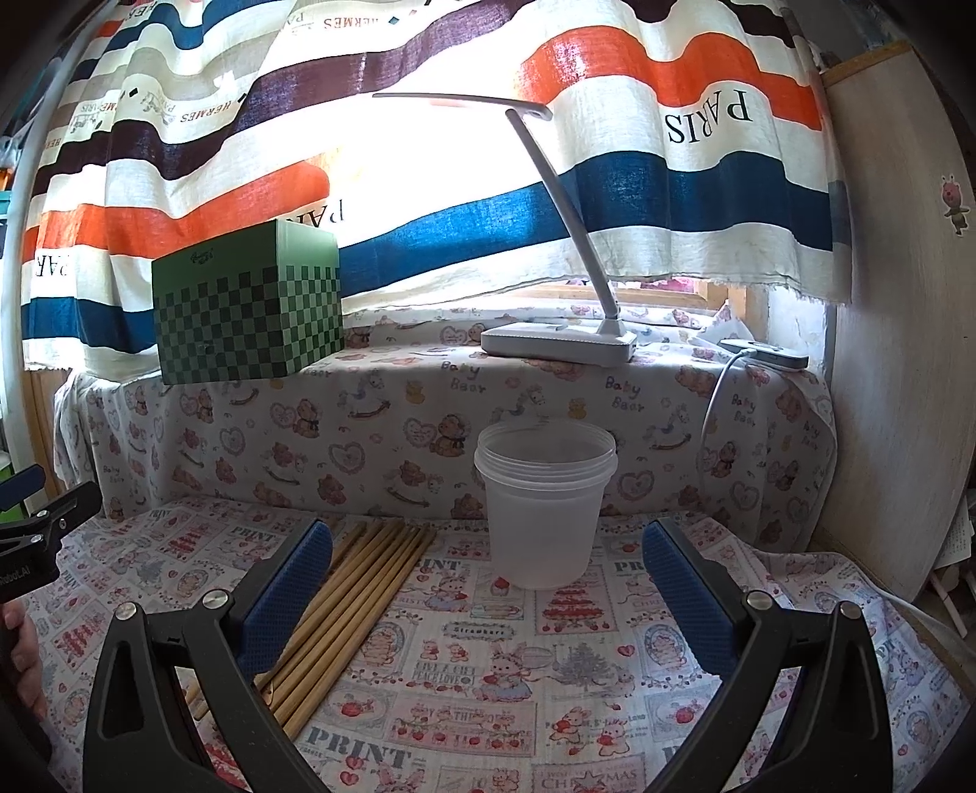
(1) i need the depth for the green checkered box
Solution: 257 millimeters.
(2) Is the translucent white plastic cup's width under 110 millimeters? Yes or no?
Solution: Yes.
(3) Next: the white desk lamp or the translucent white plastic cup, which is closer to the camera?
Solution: The translucent white plastic cup.
